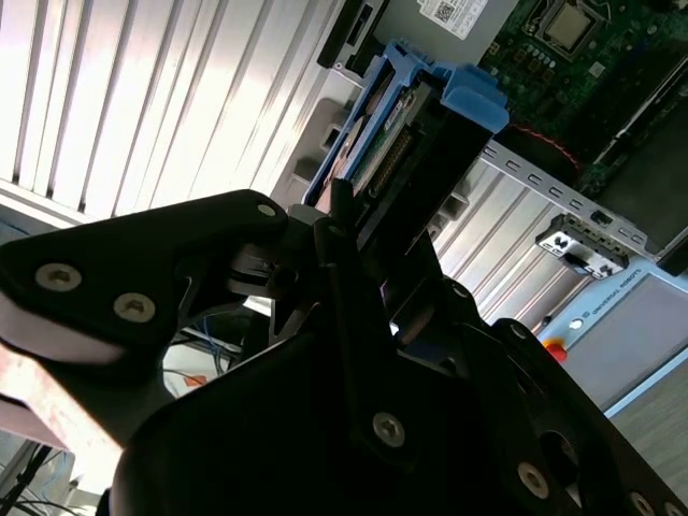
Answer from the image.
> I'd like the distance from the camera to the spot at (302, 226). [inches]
4.7
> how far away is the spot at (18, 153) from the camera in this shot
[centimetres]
50.2
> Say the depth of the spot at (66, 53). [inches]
17.5
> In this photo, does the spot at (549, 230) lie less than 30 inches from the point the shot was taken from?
yes
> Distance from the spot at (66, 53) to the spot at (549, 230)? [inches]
20.8
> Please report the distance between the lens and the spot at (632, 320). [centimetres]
58.1
